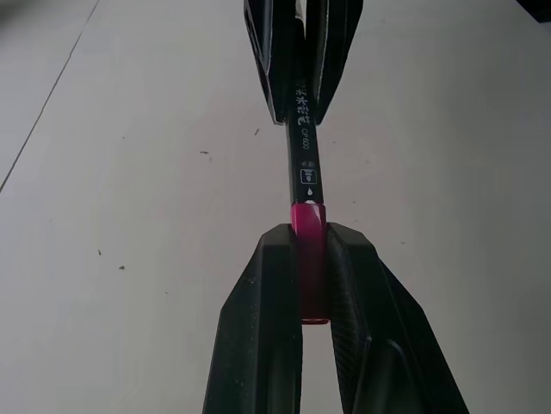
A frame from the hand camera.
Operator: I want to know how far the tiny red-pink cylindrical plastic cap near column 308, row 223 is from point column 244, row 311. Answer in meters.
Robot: 0.04 m
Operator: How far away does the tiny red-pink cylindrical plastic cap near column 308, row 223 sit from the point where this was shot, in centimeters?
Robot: 9 cm
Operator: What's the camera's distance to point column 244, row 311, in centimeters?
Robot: 7 cm
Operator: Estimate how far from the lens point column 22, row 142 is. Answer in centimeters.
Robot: 29 cm
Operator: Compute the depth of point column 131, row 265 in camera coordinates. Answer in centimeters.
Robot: 19 cm
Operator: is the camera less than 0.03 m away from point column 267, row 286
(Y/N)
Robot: N
